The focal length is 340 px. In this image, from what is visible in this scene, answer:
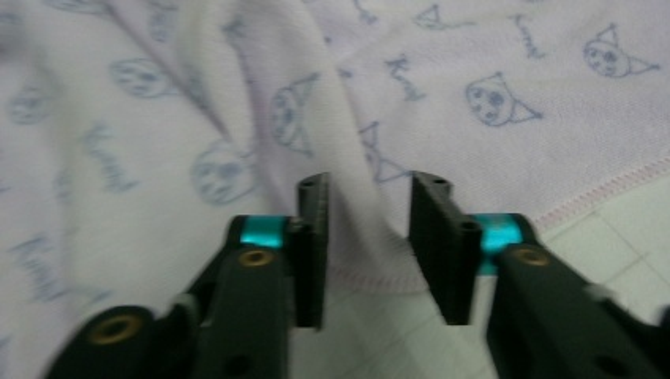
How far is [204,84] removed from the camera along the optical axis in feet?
0.466

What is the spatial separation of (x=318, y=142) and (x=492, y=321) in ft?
0.250

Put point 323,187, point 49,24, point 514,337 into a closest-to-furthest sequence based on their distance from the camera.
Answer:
point 514,337 < point 323,187 < point 49,24

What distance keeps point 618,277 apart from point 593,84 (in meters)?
0.080

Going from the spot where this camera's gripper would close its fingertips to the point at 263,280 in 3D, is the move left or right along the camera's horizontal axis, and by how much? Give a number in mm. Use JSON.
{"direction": "left", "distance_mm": 22}

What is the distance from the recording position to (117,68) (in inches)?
6.24

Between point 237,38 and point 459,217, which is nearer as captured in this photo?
point 459,217

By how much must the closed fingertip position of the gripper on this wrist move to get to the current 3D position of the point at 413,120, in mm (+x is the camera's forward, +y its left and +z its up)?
(25, -23, 34)

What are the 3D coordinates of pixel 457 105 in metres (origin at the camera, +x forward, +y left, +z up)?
(0.140, -0.050, 0.034)

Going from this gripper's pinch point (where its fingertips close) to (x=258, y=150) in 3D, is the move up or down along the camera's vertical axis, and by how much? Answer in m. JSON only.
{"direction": "up", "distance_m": 0.021}

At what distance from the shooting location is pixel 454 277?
0.245ft

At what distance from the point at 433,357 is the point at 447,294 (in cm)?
3.8

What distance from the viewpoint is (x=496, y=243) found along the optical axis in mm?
76

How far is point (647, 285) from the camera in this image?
0.108 meters

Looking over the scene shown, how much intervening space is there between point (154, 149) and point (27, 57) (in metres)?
0.093

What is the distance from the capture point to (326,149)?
0.119 metres

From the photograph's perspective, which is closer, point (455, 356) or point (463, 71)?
point (455, 356)

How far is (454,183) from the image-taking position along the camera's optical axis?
12.6 cm

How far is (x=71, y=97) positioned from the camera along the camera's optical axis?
6.06 inches

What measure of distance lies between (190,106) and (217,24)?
1.71 inches

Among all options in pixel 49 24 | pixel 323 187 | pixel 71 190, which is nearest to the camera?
pixel 323 187

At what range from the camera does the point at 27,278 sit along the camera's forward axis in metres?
0.120

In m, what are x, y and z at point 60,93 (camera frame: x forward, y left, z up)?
(0.155, 0.125, 0.043)

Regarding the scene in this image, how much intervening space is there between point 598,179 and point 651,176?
0.019m

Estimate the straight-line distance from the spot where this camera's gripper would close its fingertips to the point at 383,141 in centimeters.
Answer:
3.5

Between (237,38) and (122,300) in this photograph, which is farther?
(237,38)

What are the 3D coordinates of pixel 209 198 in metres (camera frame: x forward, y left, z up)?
(0.112, 0.041, -0.003)
